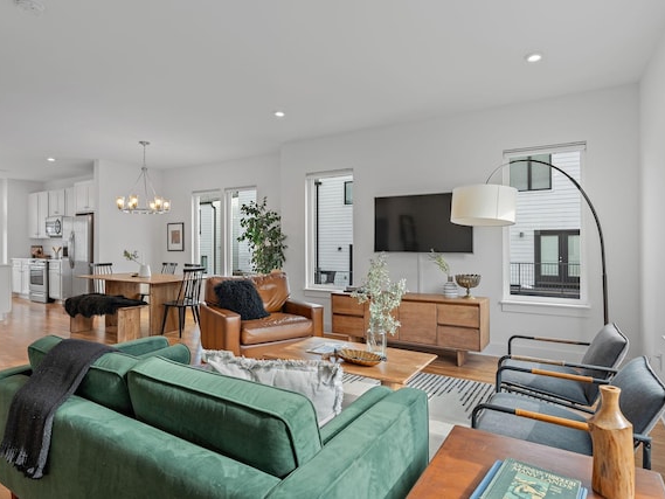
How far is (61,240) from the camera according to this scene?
9051mm

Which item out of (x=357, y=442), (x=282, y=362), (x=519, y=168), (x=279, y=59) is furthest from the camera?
(x=519, y=168)

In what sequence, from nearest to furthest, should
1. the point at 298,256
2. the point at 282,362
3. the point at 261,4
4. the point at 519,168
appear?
1. the point at 282,362
2. the point at 261,4
3. the point at 519,168
4. the point at 298,256

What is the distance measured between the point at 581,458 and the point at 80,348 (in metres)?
1.82

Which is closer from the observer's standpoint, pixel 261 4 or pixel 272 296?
pixel 261 4

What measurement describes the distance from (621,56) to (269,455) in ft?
13.1

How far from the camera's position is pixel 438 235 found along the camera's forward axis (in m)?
4.73

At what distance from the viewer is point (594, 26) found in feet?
9.36

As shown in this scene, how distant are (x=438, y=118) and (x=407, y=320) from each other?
2.41 metres

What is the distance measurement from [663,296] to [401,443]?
9.08 ft

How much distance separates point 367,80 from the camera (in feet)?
12.4

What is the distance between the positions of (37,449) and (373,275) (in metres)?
1.89

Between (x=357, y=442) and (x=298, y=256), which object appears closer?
(x=357, y=442)

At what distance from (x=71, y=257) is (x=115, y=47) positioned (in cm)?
613

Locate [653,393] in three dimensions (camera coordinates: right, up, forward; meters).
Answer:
(1.16, -0.52, 1.44)

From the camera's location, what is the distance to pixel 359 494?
3.51 ft

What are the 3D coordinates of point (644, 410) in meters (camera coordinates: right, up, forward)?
(1.13, -0.58, 1.44)

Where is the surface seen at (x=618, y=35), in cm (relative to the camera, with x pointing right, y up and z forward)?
(214, 159, 297)

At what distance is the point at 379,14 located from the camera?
2.71 m

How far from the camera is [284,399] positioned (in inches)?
44.0

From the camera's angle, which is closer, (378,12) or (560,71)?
(378,12)

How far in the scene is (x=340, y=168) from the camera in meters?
5.56

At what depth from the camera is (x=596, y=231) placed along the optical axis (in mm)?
3959
